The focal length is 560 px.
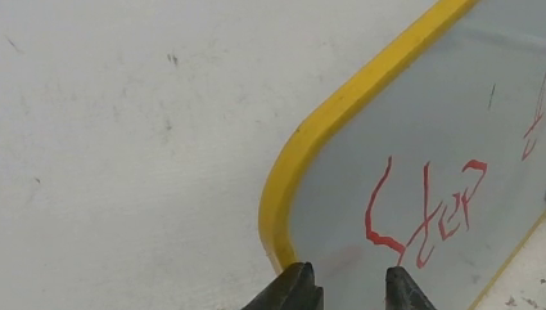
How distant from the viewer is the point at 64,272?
0.389 metres

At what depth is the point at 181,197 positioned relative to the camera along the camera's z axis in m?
0.415

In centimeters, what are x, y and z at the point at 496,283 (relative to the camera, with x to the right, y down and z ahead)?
(16.8, 9.6, 39.3)

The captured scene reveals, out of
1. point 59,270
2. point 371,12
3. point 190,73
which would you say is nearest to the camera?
point 59,270

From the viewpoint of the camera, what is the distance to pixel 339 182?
147 mm

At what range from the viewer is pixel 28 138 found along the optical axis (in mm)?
432

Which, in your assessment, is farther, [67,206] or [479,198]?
[67,206]

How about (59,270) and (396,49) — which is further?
(59,270)

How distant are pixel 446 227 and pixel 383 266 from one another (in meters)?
0.051

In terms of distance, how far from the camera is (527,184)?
1.014 ft

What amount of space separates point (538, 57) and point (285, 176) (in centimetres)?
14.6

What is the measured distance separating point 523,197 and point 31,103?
13.93 inches

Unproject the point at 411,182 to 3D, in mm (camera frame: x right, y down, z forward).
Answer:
(47, 9, 183)

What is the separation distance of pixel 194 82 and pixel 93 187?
111 millimetres

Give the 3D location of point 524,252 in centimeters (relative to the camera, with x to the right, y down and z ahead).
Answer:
(19.6, 7.5, 40.4)

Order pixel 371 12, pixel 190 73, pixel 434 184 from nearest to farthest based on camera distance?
pixel 434 184, pixel 190 73, pixel 371 12

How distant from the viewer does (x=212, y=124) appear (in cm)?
44.3

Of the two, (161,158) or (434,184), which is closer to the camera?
(434,184)

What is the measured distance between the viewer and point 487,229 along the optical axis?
11.54 inches

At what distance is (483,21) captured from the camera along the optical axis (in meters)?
0.165

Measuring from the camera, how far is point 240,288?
38.6 centimetres

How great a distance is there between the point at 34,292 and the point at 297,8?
301 mm

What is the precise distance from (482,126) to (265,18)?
0.312 metres
